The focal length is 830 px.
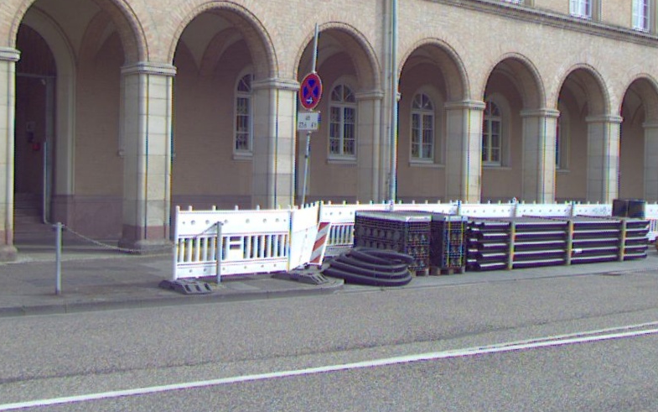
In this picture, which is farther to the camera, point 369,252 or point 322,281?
point 369,252

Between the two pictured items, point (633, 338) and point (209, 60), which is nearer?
point (633, 338)

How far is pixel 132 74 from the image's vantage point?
49.6ft

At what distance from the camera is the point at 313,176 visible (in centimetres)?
2208

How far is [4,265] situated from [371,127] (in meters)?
9.65

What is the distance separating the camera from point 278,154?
1728 centimetres

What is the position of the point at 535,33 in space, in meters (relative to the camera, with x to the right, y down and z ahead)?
(5.57, -4.53, 22.85)

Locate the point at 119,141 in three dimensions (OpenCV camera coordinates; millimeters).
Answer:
(-4723, -1404, 18190)

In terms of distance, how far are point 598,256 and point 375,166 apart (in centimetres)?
515

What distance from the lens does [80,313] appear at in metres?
9.05

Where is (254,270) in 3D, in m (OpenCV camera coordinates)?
(-1.16, 0.95, 12.67)

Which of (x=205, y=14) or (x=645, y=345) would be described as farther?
(x=205, y=14)

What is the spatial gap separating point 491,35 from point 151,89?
1018 centimetres

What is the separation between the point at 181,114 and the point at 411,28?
229 inches

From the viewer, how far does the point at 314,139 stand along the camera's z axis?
22034mm

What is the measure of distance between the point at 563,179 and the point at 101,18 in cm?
1783

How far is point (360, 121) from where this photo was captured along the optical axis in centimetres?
1942

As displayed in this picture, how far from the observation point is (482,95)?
87.1ft

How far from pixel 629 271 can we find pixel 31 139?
12578mm

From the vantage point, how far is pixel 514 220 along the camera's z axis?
16.7m

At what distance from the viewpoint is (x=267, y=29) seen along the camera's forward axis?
16946mm

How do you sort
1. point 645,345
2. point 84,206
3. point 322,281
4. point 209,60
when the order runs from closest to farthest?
point 645,345 → point 322,281 → point 84,206 → point 209,60

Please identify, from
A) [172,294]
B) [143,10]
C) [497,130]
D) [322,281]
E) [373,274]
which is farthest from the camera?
[497,130]
